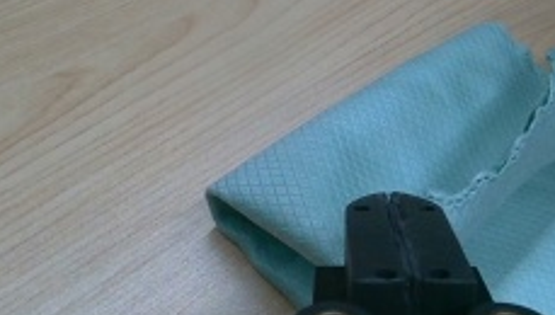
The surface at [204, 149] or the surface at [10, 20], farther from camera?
The surface at [10, 20].
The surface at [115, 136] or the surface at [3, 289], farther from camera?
The surface at [115, 136].
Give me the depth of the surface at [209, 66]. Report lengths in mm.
201 mm.
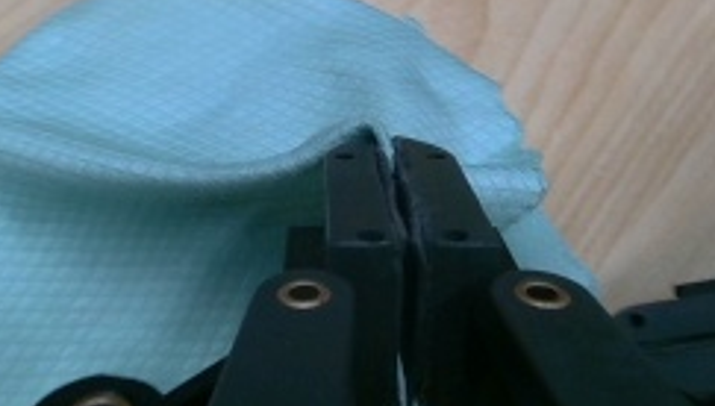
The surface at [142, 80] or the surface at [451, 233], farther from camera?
The surface at [142, 80].
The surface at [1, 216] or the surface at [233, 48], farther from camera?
The surface at [233, 48].
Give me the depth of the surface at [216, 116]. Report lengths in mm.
159 mm.
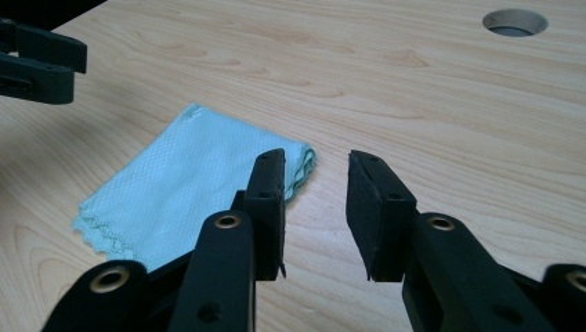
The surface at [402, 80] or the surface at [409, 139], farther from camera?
The surface at [402, 80].
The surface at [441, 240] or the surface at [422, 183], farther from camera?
The surface at [422, 183].
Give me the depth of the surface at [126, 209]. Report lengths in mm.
205 mm.
